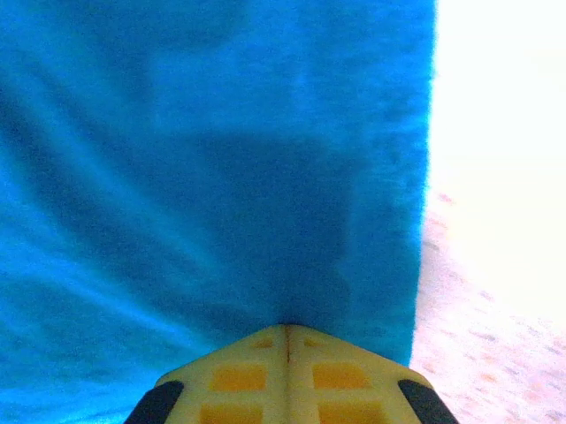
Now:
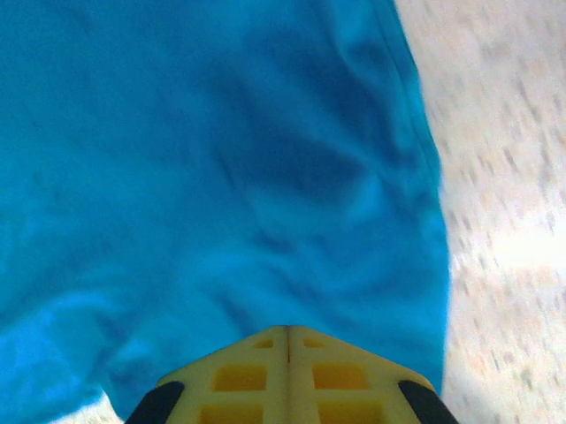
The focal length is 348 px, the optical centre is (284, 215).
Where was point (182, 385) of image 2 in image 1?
on the gripper
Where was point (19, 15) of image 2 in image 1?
out of view
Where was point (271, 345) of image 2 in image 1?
on the gripper
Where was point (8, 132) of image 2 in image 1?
out of view
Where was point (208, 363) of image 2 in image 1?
on the gripper
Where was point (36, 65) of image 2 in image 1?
out of view
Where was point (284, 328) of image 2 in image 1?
on the gripper
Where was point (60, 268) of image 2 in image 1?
out of view
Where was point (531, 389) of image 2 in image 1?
out of view
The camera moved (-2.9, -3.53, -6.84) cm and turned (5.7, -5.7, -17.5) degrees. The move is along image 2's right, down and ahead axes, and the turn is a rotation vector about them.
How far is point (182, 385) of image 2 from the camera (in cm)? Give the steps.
Same point in image 1: it moves with the camera, so can't triangulate
Estimated depth ≈ 6.2 cm
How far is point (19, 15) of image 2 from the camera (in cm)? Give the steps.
Same point in image 1: out of view, so can't triangulate
Estimated depth ≈ 14.4 cm
